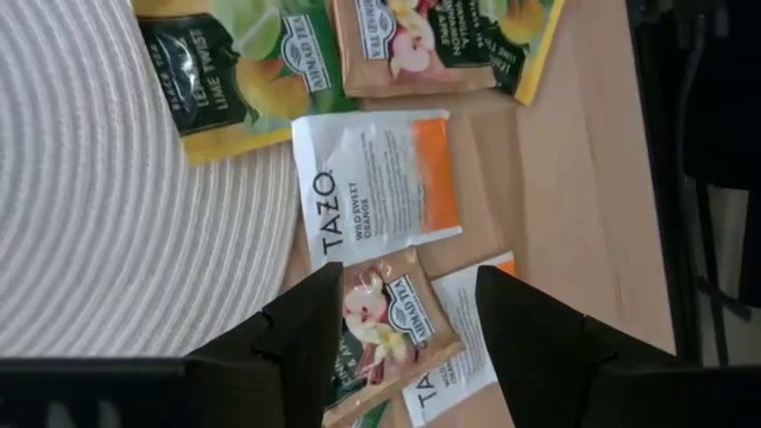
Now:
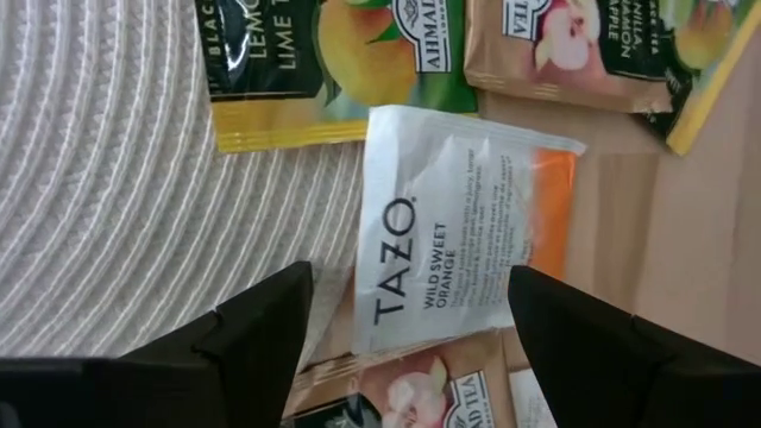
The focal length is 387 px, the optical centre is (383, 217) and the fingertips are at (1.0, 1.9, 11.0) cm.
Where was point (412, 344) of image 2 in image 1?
[354, 265]
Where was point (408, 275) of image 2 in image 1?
[340, 219]
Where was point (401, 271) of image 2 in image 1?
[334, 218]
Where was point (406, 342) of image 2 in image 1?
[350, 264]
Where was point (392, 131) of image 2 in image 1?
[307, 132]
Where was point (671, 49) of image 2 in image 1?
[499, 34]
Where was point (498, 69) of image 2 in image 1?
[367, 82]
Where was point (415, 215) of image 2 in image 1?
[334, 181]
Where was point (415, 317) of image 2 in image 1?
[352, 246]
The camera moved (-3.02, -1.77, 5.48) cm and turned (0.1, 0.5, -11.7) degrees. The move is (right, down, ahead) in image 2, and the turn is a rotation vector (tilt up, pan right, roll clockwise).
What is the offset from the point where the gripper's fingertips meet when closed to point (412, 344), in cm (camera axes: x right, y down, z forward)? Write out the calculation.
In image 1: (354, 265)
Lens distortion: small
Without the rotation = (354, 265) rotated by (-0.1, -0.5, 11.7) degrees = (341, 258)
Parallax in y = 258 − 344 = -86 px
Pixels from centre = 258 − 217 = 41 px
Depth = (focal length × move down − pixels from centre × move ahead) / parallax = (387 × (-1.77) − 41 × 5.48) / (-86) = (-684.99 − 224.68) / (-86) = -909.67 / (-86) = 10.6 cm
Right of the camera = (x − centre x) × depth / focal length = (412 − 383) × 10.6 / 387 = 0.8 cm
Down from the camera = (y − centre y) × depth / focal length = (344 − 217) × 10.6 / 387 = 3.5 cm
From the fingertips = (right, down, depth) − fingertips = (0.8, 3.5, 10.6) − (1.0, 1.9, 11.0) = (-0.2, 1.6, -0.4) cm
Between the fingers? maybe
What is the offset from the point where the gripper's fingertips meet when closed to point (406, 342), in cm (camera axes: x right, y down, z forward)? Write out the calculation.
In image 1: (350, 264)
Lens distortion: small
Without the rotation = (350, 264) rotated by (-0.1, -0.5, 11.7) degrees = (338, 257)
Parallax in y = 257 − 342 = -85 px
Pixels from centre = 257 − 217 = 40 px
Depth = (focal length × move down − pixels from centre × move ahead) / parallax = (387 × (-1.77) − 40 × 5.48) / (-85) = (-684.99 − 219.2) / (-85) = -904.19 / (-85) = 10.6 cm
Right of the camera = (x − centre x) × depth / focal length = (406 − 383) × 10.6 / 387 = 0.6 cm
Down from the camera = (y − centre y) × depth / focal length = (342 − 217) × 10.6 / 387 = 3.4 cm
From the fingertips = (right, down, depth) − fingertips = (0.6, 3.4, 10.6) − (1.0, 1.9, 11.0) = (-0.4, 1.5, -0.4) cm
Between the fingers? maybe
